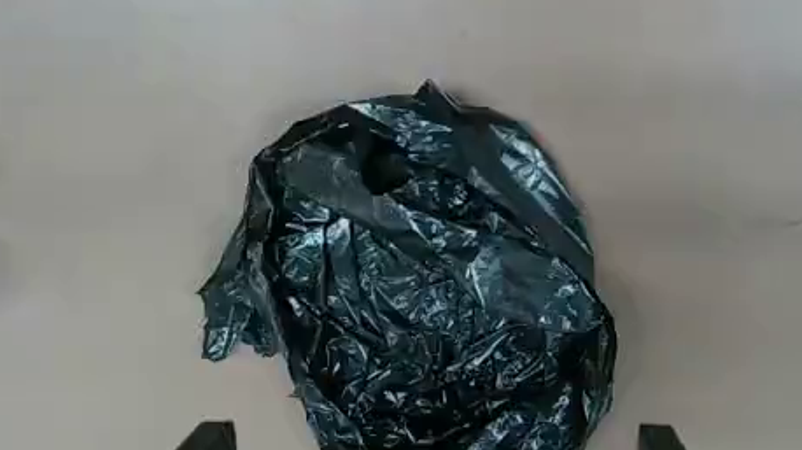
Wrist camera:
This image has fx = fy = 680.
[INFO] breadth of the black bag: 37.2 cm.
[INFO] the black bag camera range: 60.7 cm.
